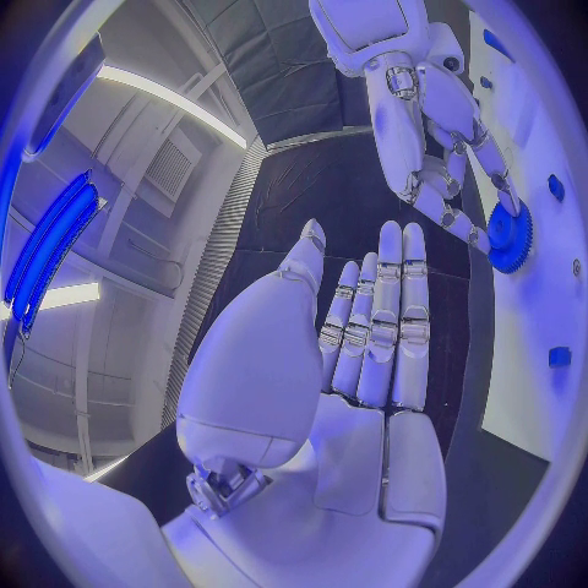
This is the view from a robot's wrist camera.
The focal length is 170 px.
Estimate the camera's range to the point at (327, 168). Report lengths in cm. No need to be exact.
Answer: 92 cm
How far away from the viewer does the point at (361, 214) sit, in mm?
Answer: 741 mm
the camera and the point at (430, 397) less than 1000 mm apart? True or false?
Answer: True
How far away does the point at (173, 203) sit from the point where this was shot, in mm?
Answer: 1475 mm
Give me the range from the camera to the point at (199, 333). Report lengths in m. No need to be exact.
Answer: 1.09 m
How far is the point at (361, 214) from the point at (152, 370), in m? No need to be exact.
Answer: 1.98 m
